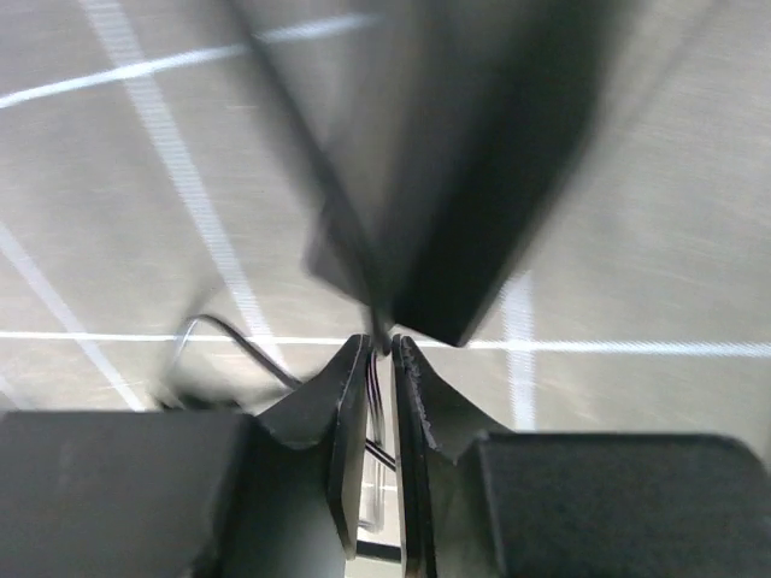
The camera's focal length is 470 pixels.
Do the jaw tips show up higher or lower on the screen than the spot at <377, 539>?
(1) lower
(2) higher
2
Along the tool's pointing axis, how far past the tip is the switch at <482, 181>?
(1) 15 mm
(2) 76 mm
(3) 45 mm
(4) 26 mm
4
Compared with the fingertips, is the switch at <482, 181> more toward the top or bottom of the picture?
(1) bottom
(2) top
2
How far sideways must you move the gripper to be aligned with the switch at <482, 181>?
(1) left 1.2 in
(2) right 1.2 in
2
